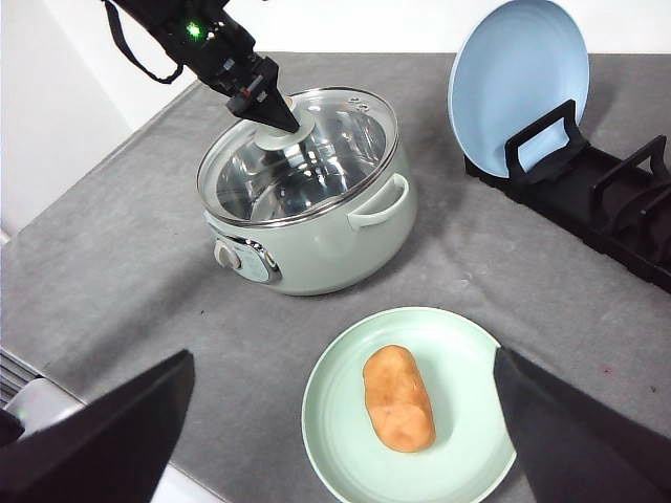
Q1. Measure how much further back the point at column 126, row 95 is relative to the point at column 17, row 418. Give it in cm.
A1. 96.0

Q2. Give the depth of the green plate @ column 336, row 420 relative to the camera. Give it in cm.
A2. 45.2

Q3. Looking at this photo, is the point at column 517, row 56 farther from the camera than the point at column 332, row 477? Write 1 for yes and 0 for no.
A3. 1

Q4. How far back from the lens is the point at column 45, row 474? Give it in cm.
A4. 7.0

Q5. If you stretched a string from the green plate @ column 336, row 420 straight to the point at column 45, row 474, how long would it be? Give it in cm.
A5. 40.4

